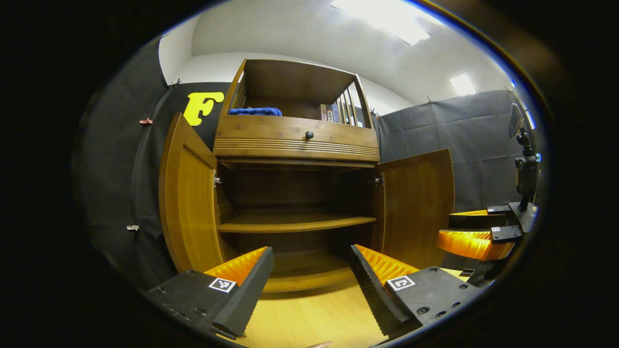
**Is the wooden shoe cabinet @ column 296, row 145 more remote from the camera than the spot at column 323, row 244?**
no

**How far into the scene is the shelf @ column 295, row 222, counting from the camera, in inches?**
Close to 20.2 in.

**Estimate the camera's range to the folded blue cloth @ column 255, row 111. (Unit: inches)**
Roughly 18.9 in from the viewpoint.

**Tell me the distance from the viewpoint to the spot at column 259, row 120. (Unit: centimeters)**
I'd estimate 44.3 cm.

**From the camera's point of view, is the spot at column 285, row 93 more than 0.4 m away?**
yes

